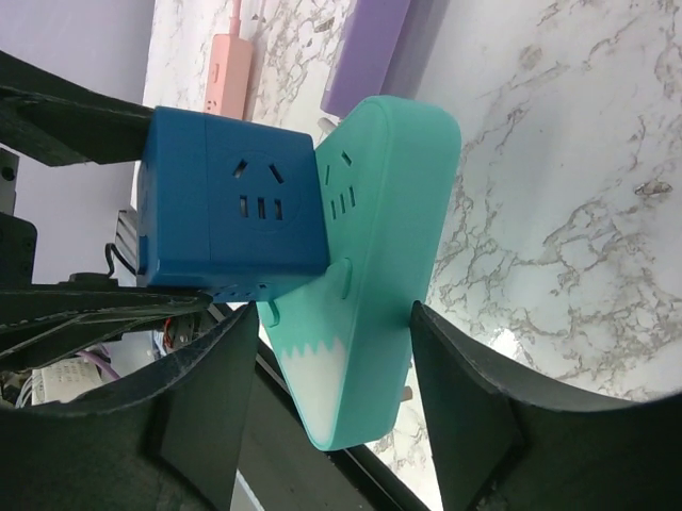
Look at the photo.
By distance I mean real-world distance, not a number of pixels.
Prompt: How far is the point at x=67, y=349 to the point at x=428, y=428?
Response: 13.8 cm.

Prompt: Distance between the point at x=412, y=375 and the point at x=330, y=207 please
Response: 17.2 cm.

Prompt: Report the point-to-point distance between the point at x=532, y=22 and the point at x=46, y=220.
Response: 81.3 cm.

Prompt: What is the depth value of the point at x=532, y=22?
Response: 22.4 cm.

